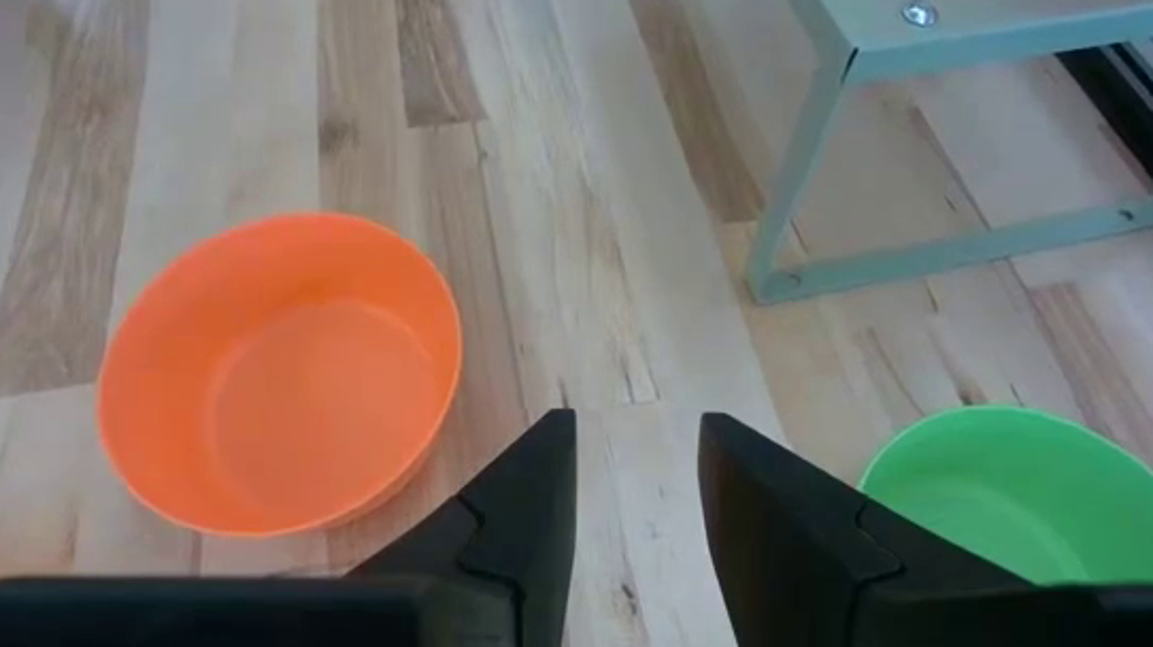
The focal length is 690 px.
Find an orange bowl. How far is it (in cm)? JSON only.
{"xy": [283, 365], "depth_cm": 27.1}
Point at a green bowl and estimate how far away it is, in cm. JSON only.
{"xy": [998, 473], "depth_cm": 23.2}
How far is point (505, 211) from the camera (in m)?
0.31
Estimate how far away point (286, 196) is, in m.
0.32
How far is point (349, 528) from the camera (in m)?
0.24
